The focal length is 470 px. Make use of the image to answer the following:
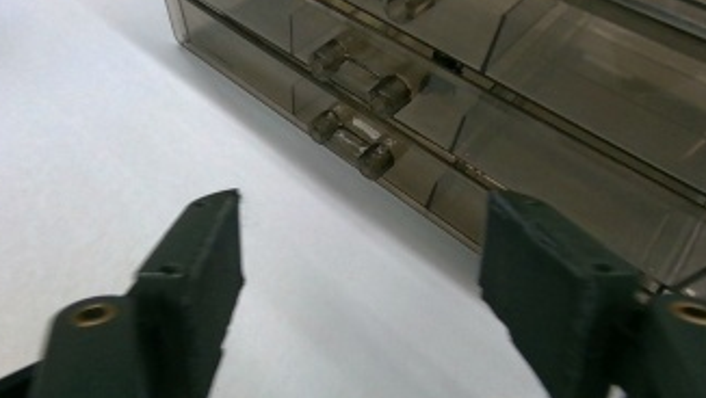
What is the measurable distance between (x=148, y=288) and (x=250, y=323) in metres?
0.098

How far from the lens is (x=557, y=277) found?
3.02 inches

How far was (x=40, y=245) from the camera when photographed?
0.170 meters

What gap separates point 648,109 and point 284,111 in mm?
140

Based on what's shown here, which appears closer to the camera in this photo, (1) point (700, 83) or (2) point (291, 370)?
(1) point (700, 83)

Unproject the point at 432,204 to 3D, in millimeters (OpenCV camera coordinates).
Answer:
(30, 2, 182)

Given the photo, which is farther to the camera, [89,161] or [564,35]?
[89,161]

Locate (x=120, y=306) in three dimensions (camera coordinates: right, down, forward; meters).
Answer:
(-0.033, 0.015, 0.065)

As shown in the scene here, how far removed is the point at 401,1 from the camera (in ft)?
0.390

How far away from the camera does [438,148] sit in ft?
0.527

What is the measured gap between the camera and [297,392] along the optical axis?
149 millimetres

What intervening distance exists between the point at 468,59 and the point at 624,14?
0.130ft

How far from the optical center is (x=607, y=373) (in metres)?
0.075

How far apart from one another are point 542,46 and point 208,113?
0.148 meters

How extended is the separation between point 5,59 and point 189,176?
0.416ft

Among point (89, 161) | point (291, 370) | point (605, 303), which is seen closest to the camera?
point (605, 303)

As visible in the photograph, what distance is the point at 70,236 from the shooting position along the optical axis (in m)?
0.172

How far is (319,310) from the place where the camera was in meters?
0.164

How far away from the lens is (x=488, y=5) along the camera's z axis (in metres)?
0.115

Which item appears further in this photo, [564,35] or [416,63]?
[416,63]

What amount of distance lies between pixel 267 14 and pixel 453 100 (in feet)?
0.259

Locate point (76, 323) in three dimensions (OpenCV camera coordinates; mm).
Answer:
(-38, 17, 62)

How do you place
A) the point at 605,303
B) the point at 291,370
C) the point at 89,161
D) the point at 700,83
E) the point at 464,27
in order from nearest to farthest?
the point at 605,303
the point at 700,83
the point at 464,27
the point at 291,370
the point at 89,161
